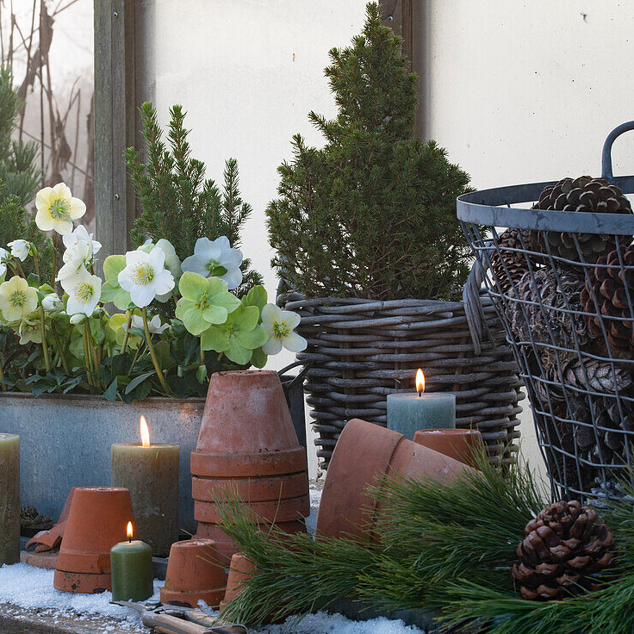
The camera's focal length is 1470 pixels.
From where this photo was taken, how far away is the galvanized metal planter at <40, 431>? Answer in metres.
Approximately 1.62 metres.
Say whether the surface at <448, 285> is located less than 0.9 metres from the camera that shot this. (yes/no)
no
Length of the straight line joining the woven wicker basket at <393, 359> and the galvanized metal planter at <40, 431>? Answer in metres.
About 0.39 metres.
